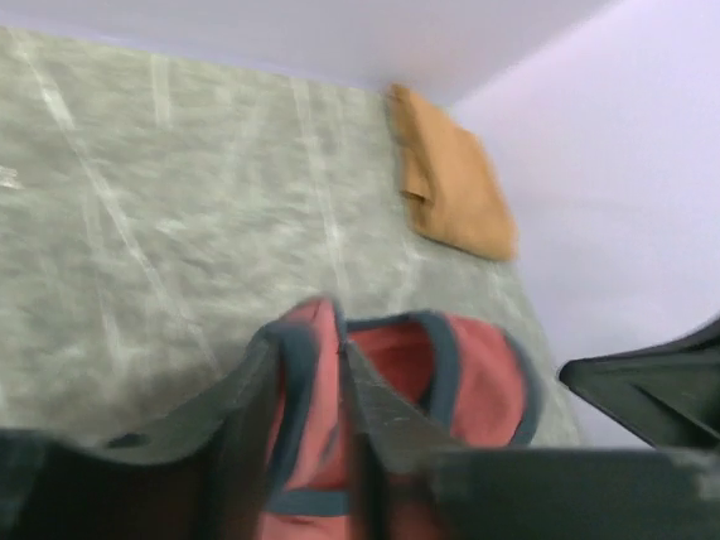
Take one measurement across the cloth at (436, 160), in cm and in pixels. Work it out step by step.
Actual size ≈ 20.7 cm
Endpoints: (406, 88), (475, 253)
Apparent size = √((475 - 406)² + (253 - 88)²) = 179 px
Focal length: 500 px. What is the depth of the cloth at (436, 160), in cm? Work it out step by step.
Depth = focal length · actual size / apparent size = 500 · 20.7 / 179 = 57.8 cm
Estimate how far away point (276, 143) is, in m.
0.410
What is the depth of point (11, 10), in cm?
27.0
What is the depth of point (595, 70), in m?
0.616
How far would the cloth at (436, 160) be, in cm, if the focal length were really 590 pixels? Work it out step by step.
Depth = focal length · actual size / apparent size = 590 · 20.7 / 179 = 68.2 cm
